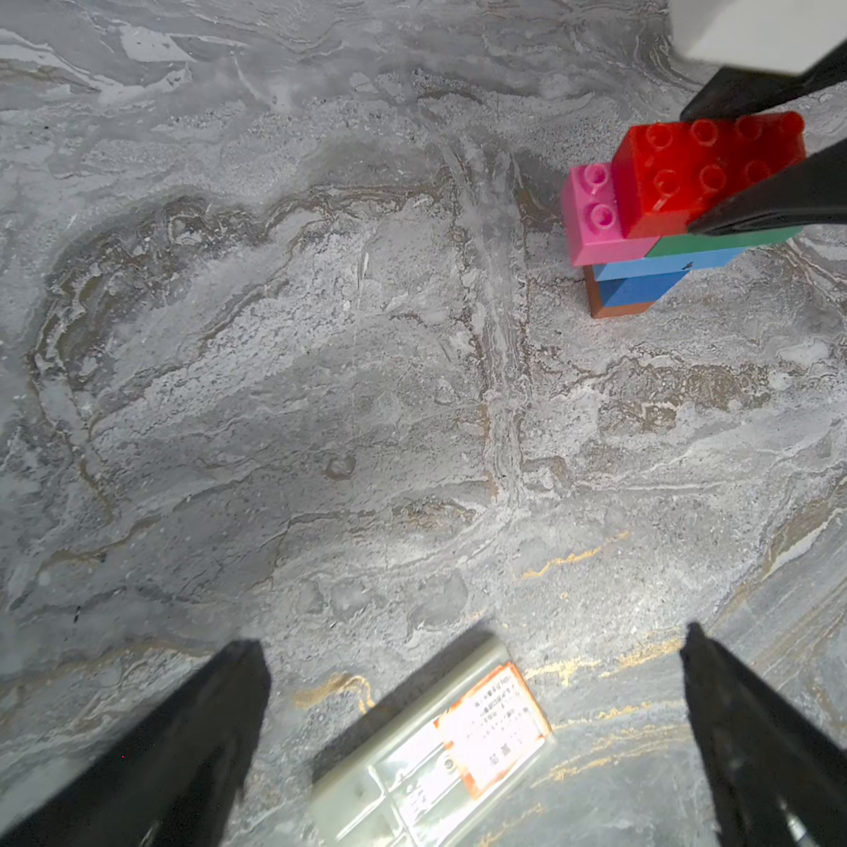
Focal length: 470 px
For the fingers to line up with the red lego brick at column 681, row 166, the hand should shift 73 millimetres right.
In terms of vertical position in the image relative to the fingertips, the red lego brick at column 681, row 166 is further up.
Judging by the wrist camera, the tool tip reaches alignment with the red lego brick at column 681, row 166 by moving up.
